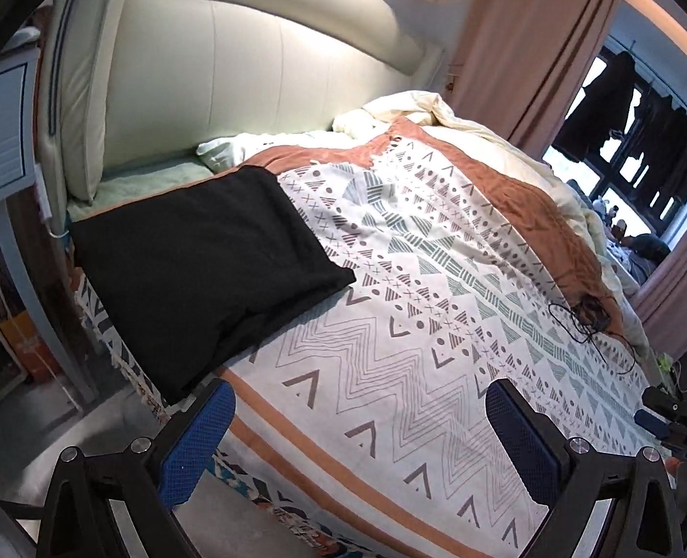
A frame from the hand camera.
depth of the cream padded headboard at (x=239, y=76) = 57 cm.
the patterned bedspread at (x=405, y=343) distance to camera = 44 cm.
3D dist the cream padded headboard at (x=239, y=76) to the black garment at (x=199, y=265) = 54 cm.
dist the crumpled cream duvet at (x=429, y=115) to the patterned bedspread at (x=405, y=343) = 109 cm.
